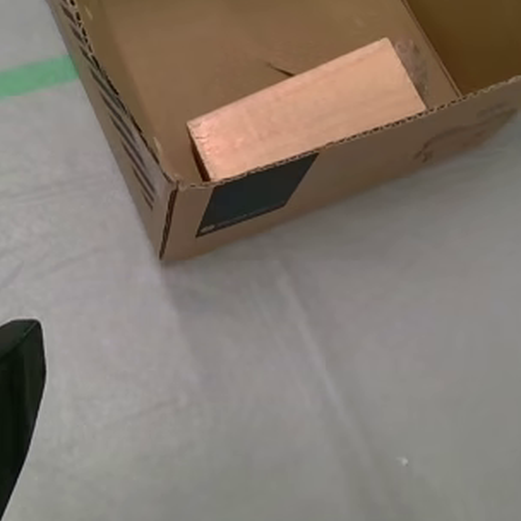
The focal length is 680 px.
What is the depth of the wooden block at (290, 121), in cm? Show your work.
Real size ≈ 12.2 cm
Edges: (198, 160), (407, 73)
Size in the image = sqrt((407 - 198)^2 + (160 - 73)^2) = 226 px
Depth = focal length * real size / size in the image = 680 * 12.2 / 226 = 36.7 cm
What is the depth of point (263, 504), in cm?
32.6
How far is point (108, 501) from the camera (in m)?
0.317
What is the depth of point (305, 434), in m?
0.340
